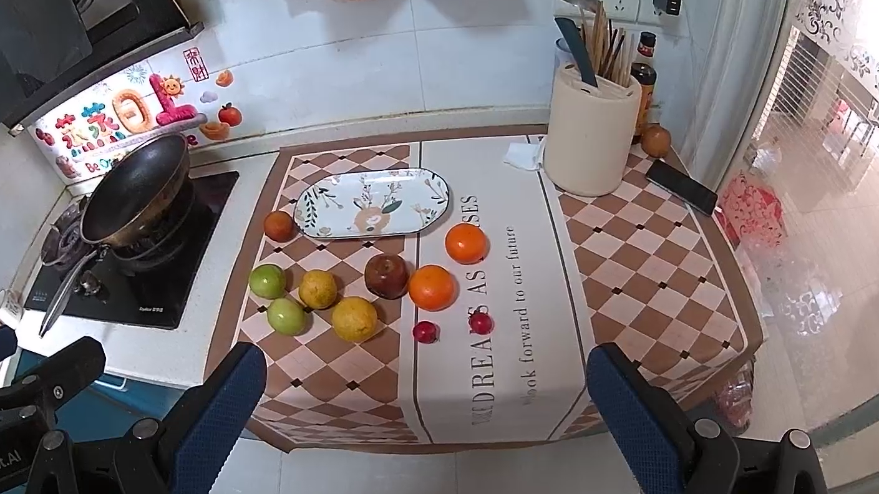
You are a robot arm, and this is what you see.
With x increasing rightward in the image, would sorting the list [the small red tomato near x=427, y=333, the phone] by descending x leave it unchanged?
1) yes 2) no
2) no

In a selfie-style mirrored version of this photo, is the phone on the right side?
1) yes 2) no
2) no

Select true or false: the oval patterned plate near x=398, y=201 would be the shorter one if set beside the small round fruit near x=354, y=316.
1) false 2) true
1) false

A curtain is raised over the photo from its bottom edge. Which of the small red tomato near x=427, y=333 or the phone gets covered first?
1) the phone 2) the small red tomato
2) the small red tomato

